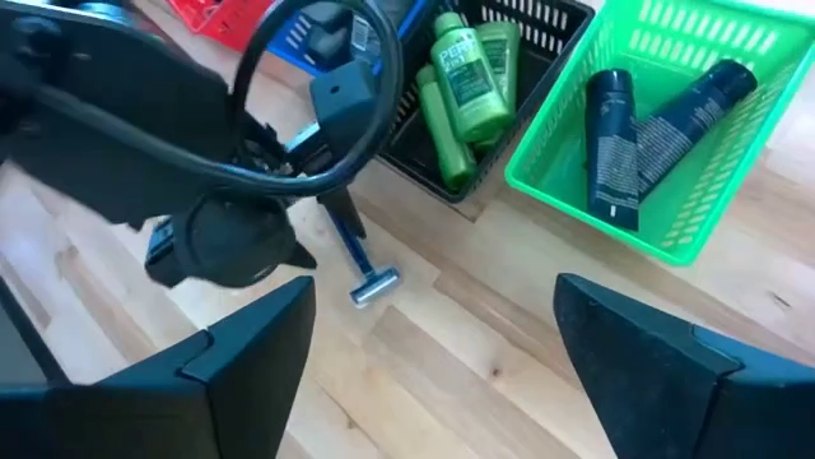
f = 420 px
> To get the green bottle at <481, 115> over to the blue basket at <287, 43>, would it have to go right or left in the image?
left
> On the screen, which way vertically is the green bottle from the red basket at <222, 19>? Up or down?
down
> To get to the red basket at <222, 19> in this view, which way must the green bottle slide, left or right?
left
